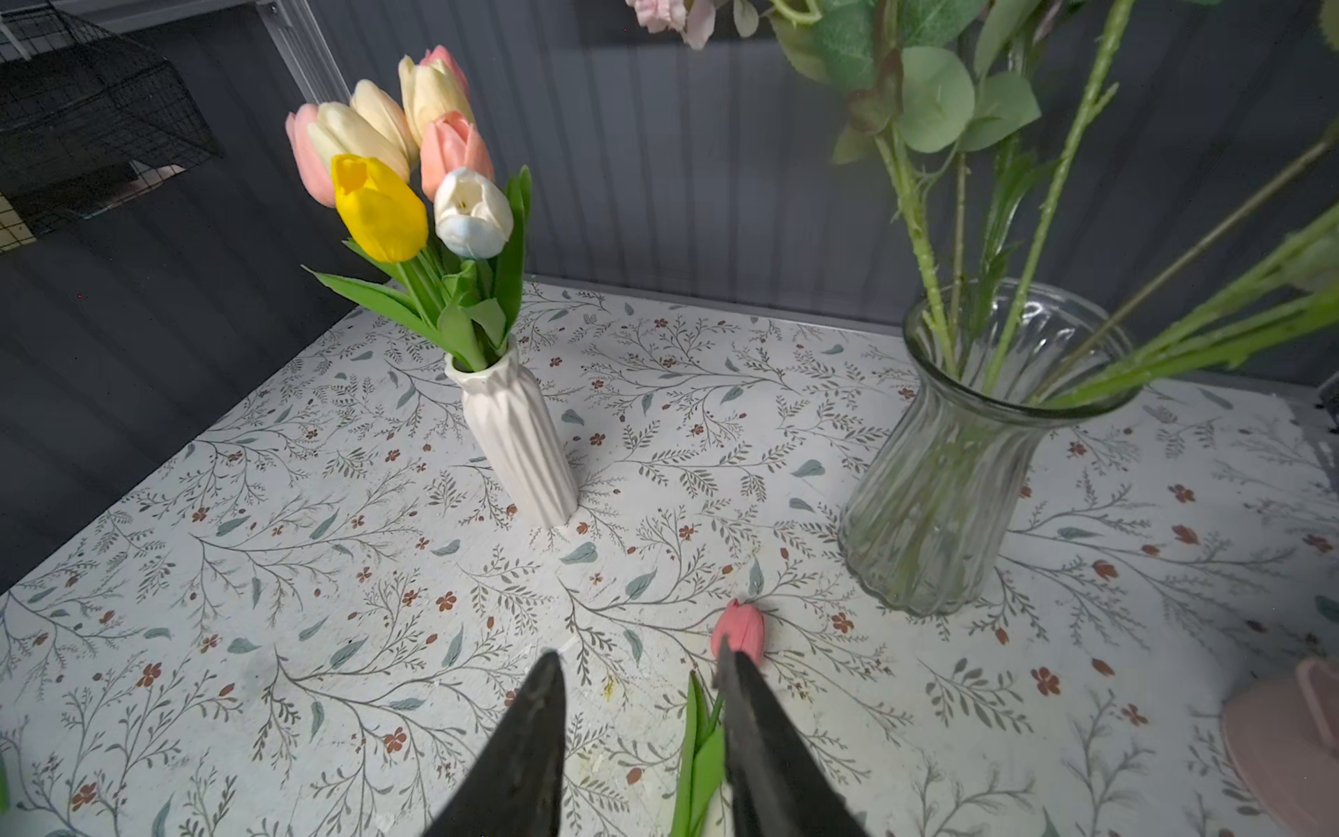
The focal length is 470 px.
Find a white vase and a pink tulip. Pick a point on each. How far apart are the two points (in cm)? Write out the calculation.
White vase: at (509, 420), depth: about 34.4 cm
Pink tulip: at (453, 144), depth: about 21.1 cm
Offset across the image: about 11.9 cm
Depth offset = 34.4 - 21.1 = 13.3 cm
Straight-line distance = sqrt(offset across the image^2 + depth offset^2) = sqrt(11.9^2 + 13.3^2) = 17.8 cm
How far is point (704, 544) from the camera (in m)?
0.41
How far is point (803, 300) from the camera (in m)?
0.60
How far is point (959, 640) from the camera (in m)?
0.34
